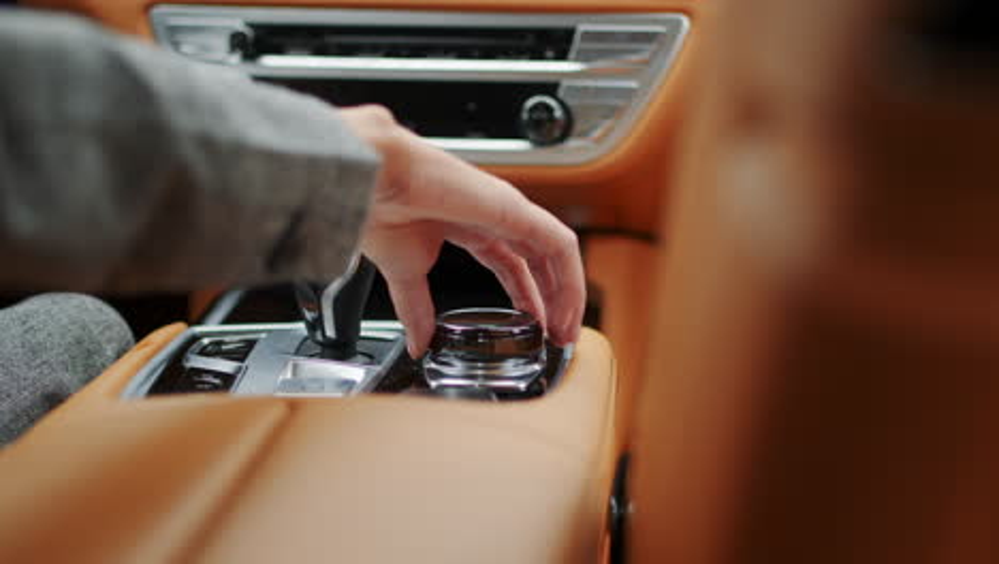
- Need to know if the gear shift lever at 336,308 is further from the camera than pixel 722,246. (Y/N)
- Y
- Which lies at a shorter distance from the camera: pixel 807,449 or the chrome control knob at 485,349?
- Pixel 807,449, it seems.
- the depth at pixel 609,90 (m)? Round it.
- 0.87 m from the camera.
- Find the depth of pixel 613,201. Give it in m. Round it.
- That's 0.93 m.
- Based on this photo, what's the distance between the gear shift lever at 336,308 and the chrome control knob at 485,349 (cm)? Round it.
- Around 9 cm, point to point.
